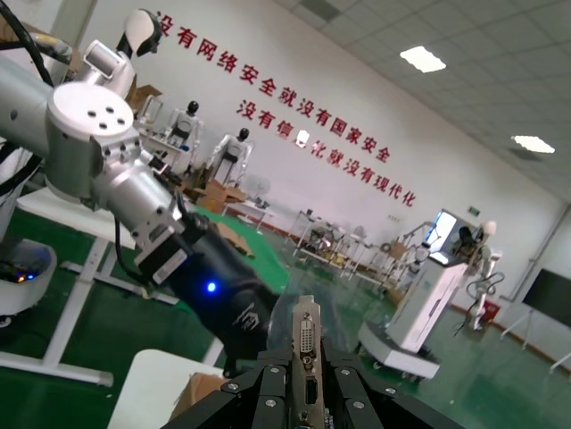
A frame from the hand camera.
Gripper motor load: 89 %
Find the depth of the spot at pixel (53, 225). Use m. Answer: 2.9 m
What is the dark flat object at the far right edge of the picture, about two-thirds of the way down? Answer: A black screen on a stand
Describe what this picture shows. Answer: A tilted view of a robotics lab with a green floor, robot arms, humanoid robots and tables, with a gripper holding a circuit card with metal connectors in the foreground.
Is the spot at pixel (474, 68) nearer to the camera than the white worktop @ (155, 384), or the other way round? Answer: the white worktop @ (155, 384)
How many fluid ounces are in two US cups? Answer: 16 fluid ounces
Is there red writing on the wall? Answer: Yes, there is red writing on the wall.
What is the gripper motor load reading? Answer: The gripper motor load is 89 %.
